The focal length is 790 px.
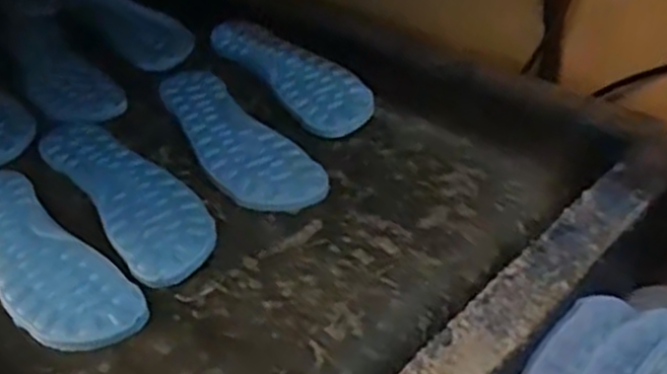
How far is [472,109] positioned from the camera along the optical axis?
27.98 inches

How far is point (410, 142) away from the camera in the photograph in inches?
27.57

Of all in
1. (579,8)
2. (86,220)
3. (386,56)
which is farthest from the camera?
(386,56)

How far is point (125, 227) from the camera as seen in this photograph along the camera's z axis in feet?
1.977

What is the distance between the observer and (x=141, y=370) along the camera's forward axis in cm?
50.0

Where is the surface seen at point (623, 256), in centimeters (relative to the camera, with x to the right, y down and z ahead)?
(21.0, 5.1, 58.8)

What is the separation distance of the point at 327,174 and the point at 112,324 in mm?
218

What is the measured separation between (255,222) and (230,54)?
0.882 feet

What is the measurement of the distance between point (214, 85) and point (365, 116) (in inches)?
6.17

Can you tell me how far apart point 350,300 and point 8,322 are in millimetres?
238

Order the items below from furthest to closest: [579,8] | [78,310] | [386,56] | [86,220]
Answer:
1. [386,56]
2. [579,8]
3. [86,220]
4. [78,310]

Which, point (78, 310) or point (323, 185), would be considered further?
point (323, 185)

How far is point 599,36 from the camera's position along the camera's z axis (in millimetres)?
698

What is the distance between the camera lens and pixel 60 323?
0.525 metres

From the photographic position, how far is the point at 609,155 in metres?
0.670

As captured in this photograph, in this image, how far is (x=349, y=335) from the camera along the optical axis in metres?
0.521

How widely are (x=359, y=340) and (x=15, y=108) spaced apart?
432 mm

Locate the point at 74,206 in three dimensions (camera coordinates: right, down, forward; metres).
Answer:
(-0.214, 0.016, 0.640)

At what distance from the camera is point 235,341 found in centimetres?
51.5

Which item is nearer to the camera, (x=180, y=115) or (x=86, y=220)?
(x=86, y=220)

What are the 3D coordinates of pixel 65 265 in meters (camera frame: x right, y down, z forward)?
(-0.198, 0.057, 0.570)

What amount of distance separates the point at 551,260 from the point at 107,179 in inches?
14.02
